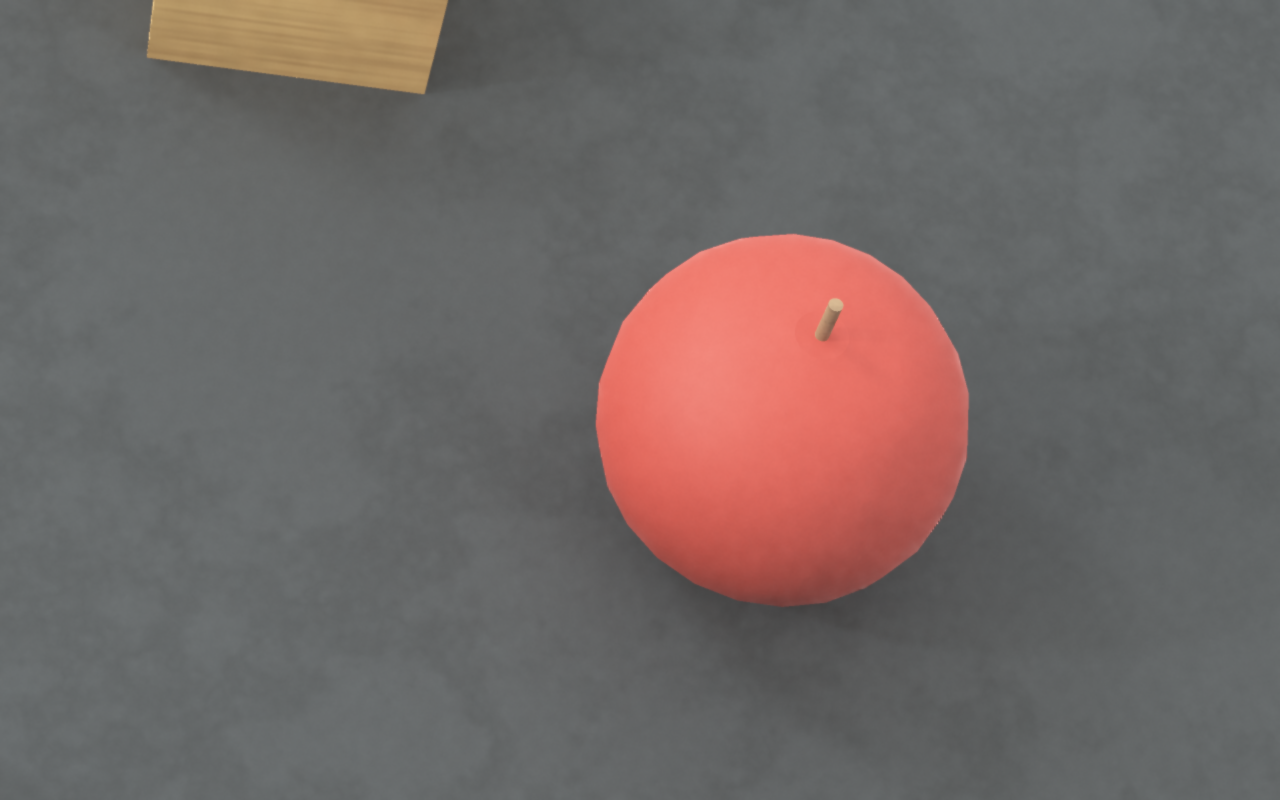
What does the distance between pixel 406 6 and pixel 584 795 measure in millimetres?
150

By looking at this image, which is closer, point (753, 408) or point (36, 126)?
point (753, 408)

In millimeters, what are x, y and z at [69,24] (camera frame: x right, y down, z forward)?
(-107, -71, 706)

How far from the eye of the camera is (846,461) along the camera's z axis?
2.061ft

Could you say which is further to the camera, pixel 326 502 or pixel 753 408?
pixel 326 502

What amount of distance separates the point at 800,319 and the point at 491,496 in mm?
74

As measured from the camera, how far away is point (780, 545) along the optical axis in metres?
0.633

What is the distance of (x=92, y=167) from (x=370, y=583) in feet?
0.319

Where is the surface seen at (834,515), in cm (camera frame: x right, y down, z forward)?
(3.3, 1.9, 63.1)

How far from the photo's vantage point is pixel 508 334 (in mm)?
691

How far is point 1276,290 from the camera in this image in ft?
2.390

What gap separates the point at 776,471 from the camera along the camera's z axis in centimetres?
62.7

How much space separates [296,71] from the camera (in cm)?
70.8

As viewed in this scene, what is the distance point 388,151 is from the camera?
70.5cm

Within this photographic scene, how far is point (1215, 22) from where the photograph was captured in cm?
75.8

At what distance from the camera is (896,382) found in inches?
24.93

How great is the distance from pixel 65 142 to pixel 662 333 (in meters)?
0.128

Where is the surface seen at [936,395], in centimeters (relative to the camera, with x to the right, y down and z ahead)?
(5.0, -0.1, 63.9)

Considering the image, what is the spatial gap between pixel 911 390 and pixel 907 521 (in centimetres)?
2.3

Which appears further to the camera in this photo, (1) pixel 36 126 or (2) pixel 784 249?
(1) pixel 36 126
